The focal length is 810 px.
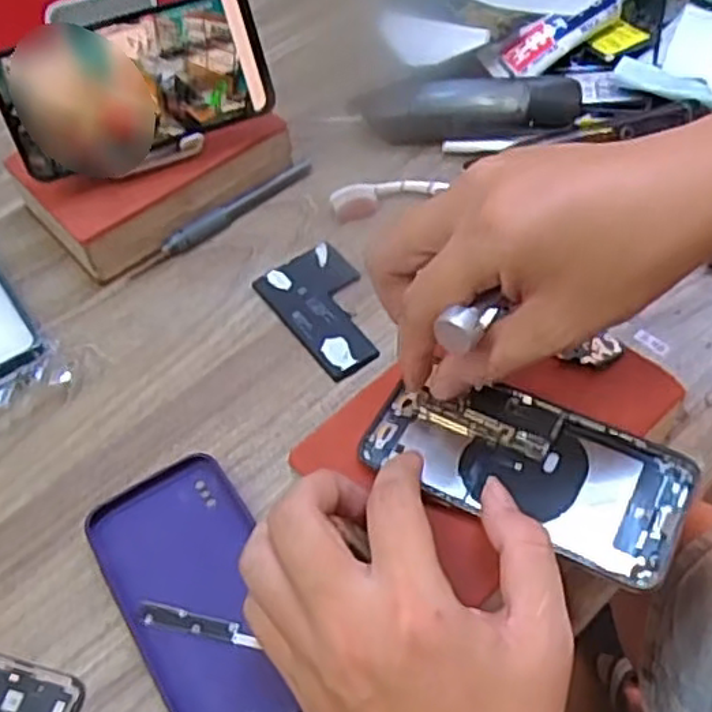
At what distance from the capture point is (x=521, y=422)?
374mm

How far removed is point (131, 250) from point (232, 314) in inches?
3.32

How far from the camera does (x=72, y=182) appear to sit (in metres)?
0.514

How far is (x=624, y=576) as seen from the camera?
1.072 ft

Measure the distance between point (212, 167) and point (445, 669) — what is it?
370 millimetres

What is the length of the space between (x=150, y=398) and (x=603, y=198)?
27.7 centimetres

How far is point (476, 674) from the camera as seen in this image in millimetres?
279

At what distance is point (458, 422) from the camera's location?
381 millimetres

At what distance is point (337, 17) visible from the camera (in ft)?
2.261

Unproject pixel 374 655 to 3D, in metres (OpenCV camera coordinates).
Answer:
(0.006, 0.105, 0.281)

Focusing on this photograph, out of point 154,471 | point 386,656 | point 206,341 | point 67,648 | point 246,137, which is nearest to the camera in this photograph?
point 386,656

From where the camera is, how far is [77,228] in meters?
0.503

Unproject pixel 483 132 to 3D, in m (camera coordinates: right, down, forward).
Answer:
(0.086, -0.151, 0.553)

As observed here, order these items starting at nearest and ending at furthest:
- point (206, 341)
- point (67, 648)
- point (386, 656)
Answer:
point (386, 656), point (67, 648), point (206, 341)

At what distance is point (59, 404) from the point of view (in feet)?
1.520

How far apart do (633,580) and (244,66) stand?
0.370 metres

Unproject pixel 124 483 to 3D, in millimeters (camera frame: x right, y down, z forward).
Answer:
(-122, 67, 426)

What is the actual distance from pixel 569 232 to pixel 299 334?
21.2 cm

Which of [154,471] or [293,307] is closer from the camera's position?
[154,471]

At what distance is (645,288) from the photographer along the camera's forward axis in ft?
1.014

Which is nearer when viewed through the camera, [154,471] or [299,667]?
[299,667]

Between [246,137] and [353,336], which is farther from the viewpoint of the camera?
[246,137]

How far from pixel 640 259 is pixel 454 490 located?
0.127 metres
